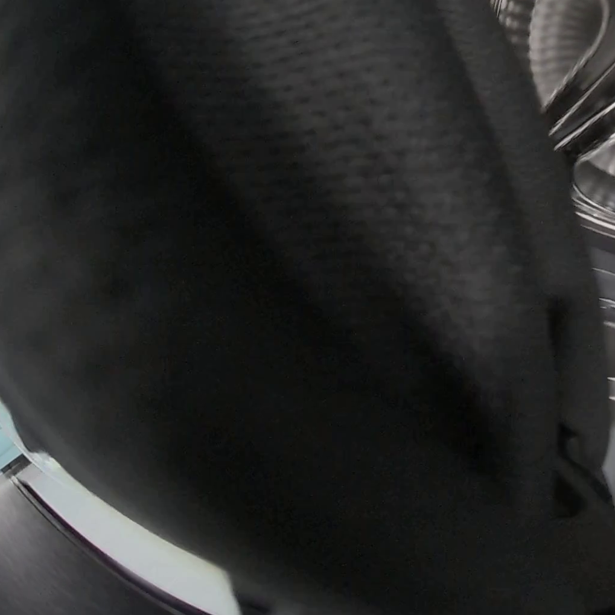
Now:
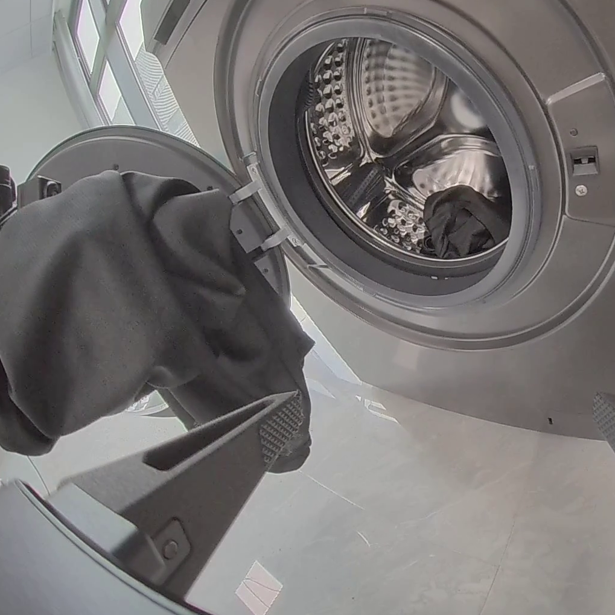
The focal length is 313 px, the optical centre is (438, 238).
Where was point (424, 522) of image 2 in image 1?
out of view
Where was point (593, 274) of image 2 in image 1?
out of view
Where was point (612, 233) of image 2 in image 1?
out of view
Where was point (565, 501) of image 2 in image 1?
out of view
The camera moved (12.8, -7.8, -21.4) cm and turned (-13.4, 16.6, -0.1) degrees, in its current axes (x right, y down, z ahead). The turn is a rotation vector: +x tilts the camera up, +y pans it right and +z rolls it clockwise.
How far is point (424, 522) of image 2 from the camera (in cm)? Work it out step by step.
In image 1: out of view, so can't triangulate
Estimated depth ≈ 39.0 cm
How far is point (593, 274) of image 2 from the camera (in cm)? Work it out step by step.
In image 1: out of view, so can't triangulate
Estimated depth ≈ 24.3 cm
